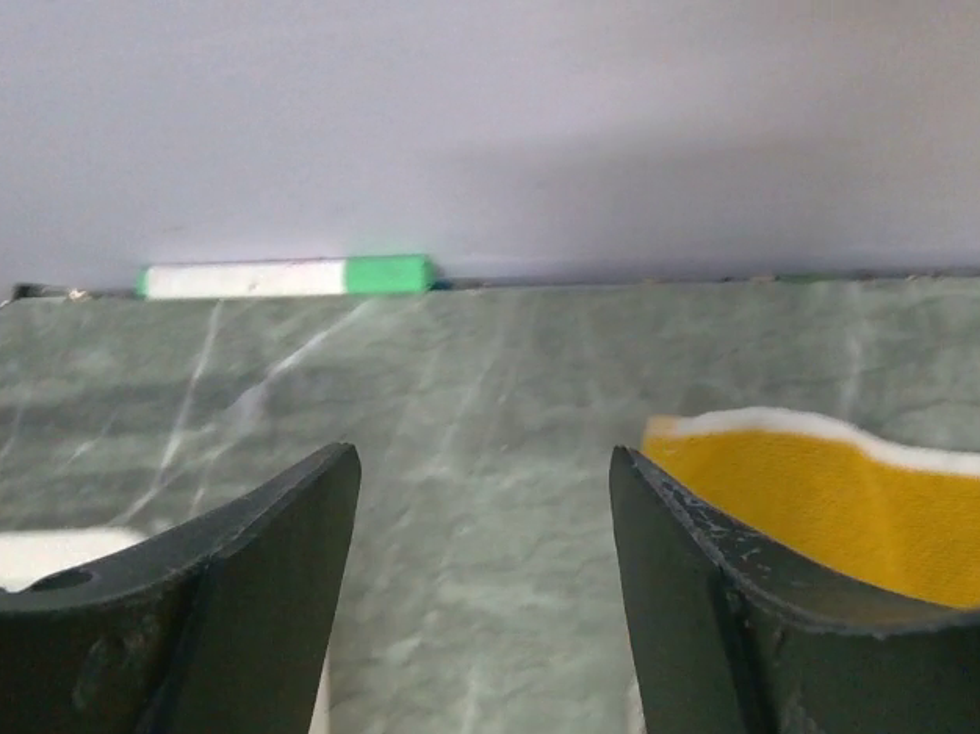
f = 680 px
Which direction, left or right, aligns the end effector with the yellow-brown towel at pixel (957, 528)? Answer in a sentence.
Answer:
For alignment with the yellow-brown towel at pixel (957, 528), the direction of travel is right.
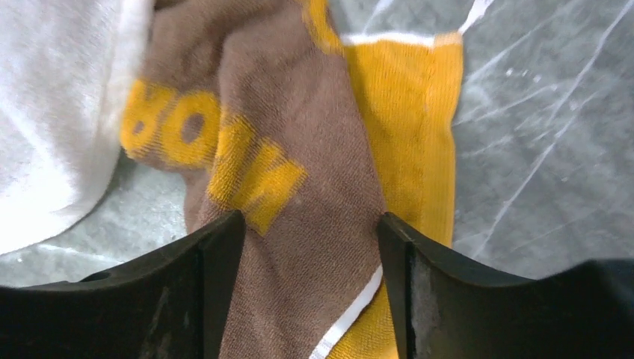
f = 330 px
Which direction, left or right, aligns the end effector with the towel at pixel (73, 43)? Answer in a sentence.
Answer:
For alignment with the towel at pixel (73, 43), the direction of travel is left.
